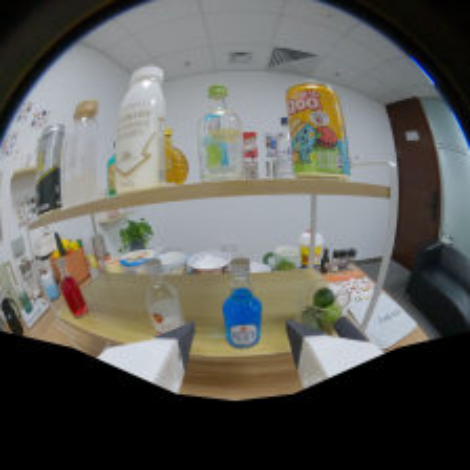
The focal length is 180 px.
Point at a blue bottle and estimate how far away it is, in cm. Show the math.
Location: (242, 311)
Endpoints: (225, 303), (261, 303)
Apparent size = 261 - 225 = 36 px
Physical size ~ 3.5 cm
Depth = focal length * physical size / apparent size = 180 * 3.5 / 36 = 17.5 cm
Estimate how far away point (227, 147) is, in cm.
13.2
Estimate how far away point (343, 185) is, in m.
0.12
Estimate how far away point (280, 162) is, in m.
0.23
